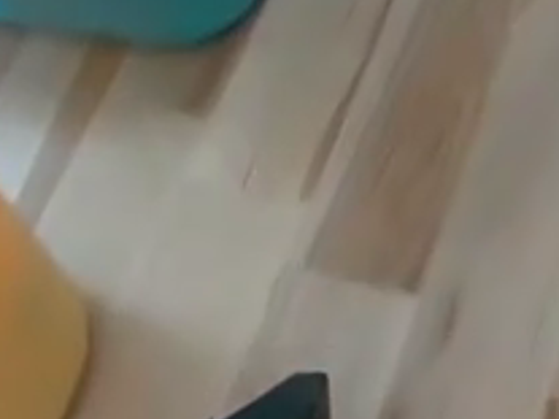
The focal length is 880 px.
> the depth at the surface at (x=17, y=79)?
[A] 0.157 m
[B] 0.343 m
[B] 0.343 m
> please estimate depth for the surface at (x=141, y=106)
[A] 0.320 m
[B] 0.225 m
[A] 0.320 m
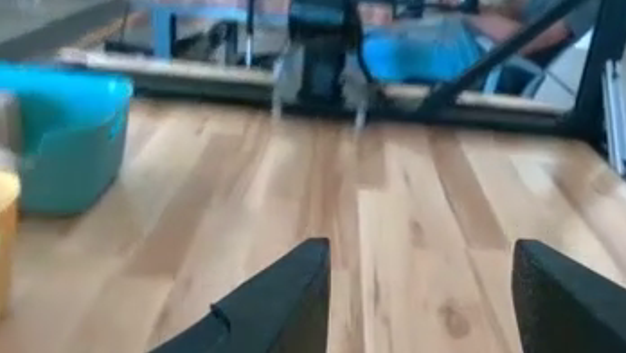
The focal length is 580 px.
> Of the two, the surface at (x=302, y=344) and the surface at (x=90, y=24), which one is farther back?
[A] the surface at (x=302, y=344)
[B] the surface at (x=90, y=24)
[B] the surface at (x=90, y=24)
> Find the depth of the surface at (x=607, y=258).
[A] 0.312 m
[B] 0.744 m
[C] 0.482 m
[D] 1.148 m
[C] 0.482 m
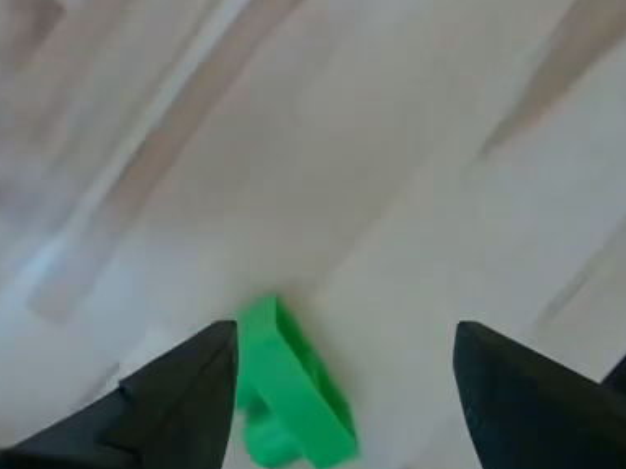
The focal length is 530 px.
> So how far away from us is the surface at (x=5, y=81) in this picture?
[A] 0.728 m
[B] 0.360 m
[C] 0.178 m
[C] 0.178 m
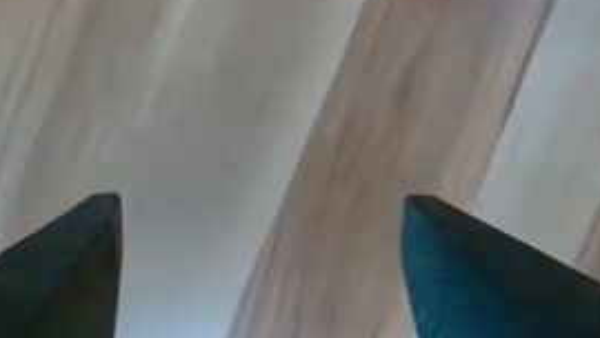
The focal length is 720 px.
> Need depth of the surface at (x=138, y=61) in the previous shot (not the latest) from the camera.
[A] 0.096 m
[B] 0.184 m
[B] 0.184 m
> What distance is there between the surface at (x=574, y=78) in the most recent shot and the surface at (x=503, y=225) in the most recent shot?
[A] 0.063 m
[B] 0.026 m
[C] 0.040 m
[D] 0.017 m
[C] 0.040 m
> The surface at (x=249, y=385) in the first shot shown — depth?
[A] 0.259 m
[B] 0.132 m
[A] 0.259 m
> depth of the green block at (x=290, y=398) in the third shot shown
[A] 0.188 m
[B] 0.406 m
[A] 0.188 m
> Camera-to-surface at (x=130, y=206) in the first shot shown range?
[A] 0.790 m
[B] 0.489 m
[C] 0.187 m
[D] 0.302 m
[D] 0.302 m
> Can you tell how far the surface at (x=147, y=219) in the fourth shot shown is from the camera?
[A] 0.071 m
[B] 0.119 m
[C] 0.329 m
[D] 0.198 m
[D] 0.198 m
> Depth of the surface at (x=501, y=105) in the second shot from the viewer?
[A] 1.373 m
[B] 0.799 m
[B] 0.799 m
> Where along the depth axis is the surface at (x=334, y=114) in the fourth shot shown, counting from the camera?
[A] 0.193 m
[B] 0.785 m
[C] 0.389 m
[A] 0.193 m
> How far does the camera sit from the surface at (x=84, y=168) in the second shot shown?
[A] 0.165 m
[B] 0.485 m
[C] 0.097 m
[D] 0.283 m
[B] 0.485 m
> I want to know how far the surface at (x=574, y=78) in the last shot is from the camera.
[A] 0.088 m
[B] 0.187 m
[B] 0.187 m
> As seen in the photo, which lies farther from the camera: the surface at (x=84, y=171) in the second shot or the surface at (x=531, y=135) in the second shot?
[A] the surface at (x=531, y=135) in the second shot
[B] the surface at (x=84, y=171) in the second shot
[A] the surface at (x=531, y=135) in the second shot
